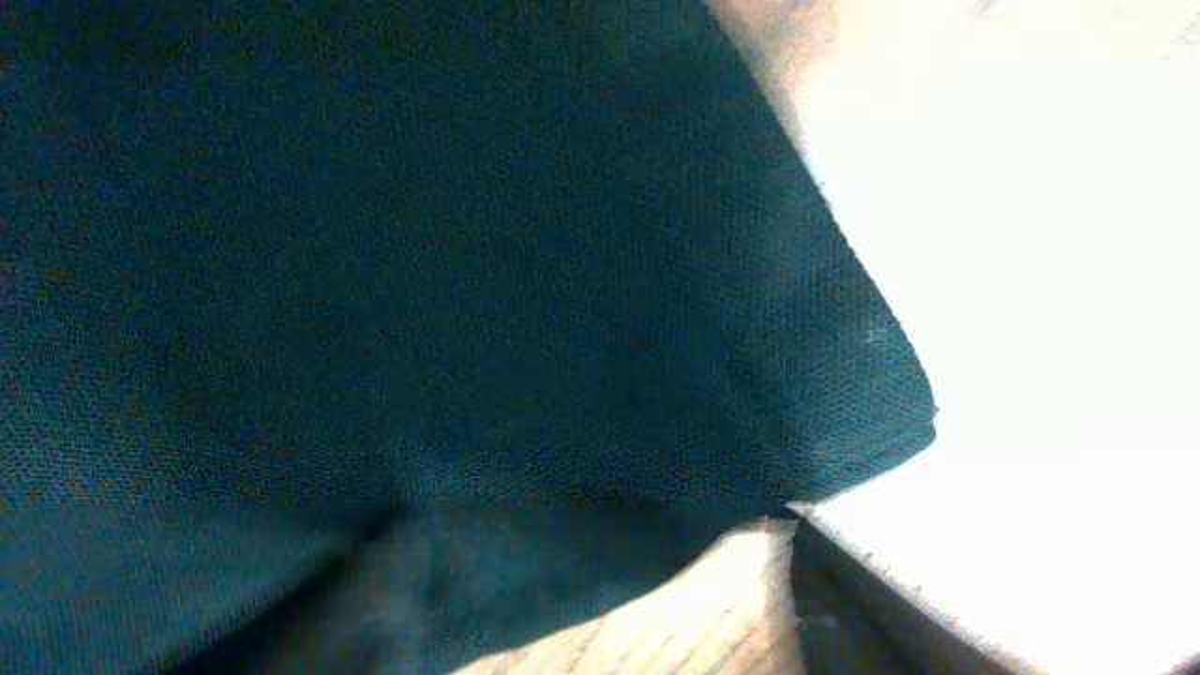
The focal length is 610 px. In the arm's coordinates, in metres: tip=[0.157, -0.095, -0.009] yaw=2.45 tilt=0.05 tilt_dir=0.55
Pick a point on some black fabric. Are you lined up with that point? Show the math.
Black fabric: at (432, 269)
Where the gripper would land: (593, 528)
Error right in the picture ≈ -0.022 m
Error up in the picture ≈ 0.045 m
Picture right, in the arm's axes = (cos(yaw), sin(yaw)) = (cos(2.45), sin(2.45)) = (-0.770, 0.638)
Picture up, in the arm's axes = (-sin(yaw), cos(yaw)) = (-0.638, -0.770)
Move = error right × picture right + error up × picture up = -0.022 × (-0.770, 0.638) + 0.045 × (-0.638, -0.770) = (-0.012, -0.049) m
Target = tip + move = (0.157, -0.095) + (-0.012, -0.049) = (0.145, -0.144) m
Length of the move = √((-0.012)² + (-0.049)²) = 0.050 m
Lined up (within 0.02 m)? 0.050 ≥ 0.02, so no
